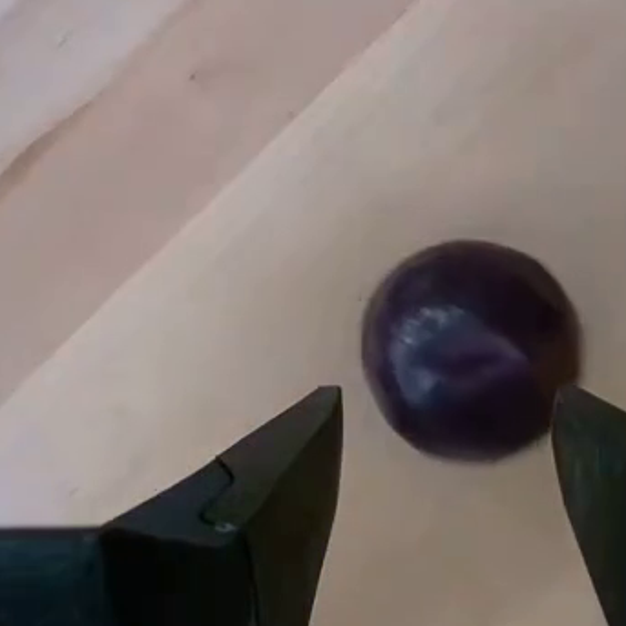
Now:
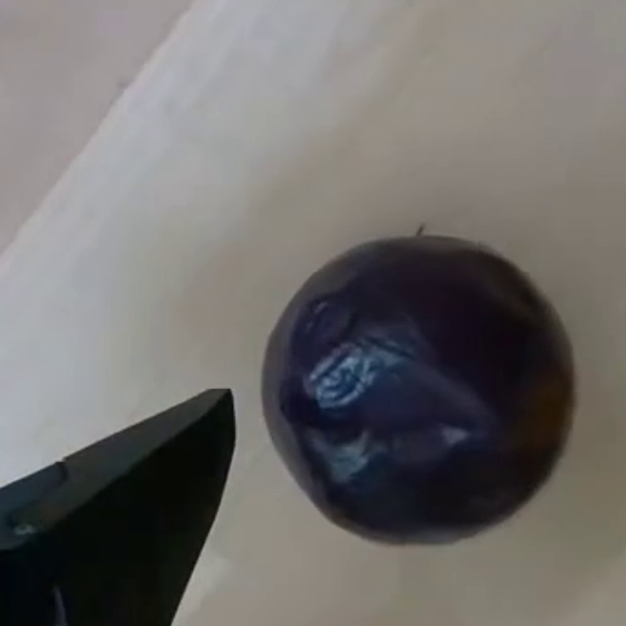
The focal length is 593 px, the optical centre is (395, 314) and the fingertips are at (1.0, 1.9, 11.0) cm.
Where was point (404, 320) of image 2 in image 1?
[469, 293]
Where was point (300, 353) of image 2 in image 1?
[393, 308]
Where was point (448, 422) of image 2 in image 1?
[491, 363]
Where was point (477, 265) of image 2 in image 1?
[523, 263]
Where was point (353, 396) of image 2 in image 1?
[427, 339]
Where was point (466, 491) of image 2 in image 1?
[494, 417]
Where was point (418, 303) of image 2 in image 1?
[480, 282]
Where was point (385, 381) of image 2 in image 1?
[451, 331]
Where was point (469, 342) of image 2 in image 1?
[512, 312]
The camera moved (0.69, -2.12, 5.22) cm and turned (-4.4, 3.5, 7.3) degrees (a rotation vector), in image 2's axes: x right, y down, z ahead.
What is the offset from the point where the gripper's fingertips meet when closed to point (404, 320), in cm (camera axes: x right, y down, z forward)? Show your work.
Same point in image 1: (469, 293)
Lens distortion: small
Without the rotation = (469, 293) rotated by (4.4, -3.5, -7.3) degrees = (427, 241)
Parallax in y = 241 - 320 = -79 px
Pixels from centre = 241 - 314 = -73 px
Depth = (focal length * move down - pixels from centre * move ahead) / parallax = (593 * (-2.12) - (-73) * 5.22) / (-79) = (-1257.16 - (-381.06)) / (-79) = -876.1 / (-79) = 11.1 cm
Right of the camera = (x - centre x) * depth / focal length = (404 - 395) * 11.1 / 593 = 0.2 cm
Down from the camera = (y - centre y) * depth / focal length = (320 - 314) * 11.1 / 593 = 0.1 cm
Offset = (right, down, depth) - fingertips = (0.2, 0.1, 11.1) - (1.0, 1.9, 11.0) = (-0.8, -1.8, 0.1) cm
Between the fingers? maybe
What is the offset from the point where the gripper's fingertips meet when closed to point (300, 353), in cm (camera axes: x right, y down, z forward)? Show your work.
Same point in image 1: (393, 308)
Lens distortion: small
Without the rotation = (393, 308) rotated by (4.4, -3.5, -7.3) degrees = (353, 265)
Parallax in y = 265 - 353 = -88 px
Pixels from centre = 265 - 314 = -49 px
Depth = (focal length * move down - pixels from centre * move ahead) / parallax = (593 * (-2.12) - (-49) * 5.22) / (-88) = (-1257.16 - (-255.78)) / (-88) = -1001.38 / (-88) = 11.4 cm
Right of the camera = (x - centre x) * depth / focal length = (300 - 395) * 11.4 / 593 = -1.8 cm
Down from the camera = (y - centre y) * depth / focal length = (353 - 314) * 11.4 / 593 = 0.7 cm
Offset = (right, down, depth) - fingertips = (-1.8, 0.7, 11.4) - (1.0, 1.9, 11.0) = (-2.8, -1.2, 0.4) cm
Between the fingers? maybe
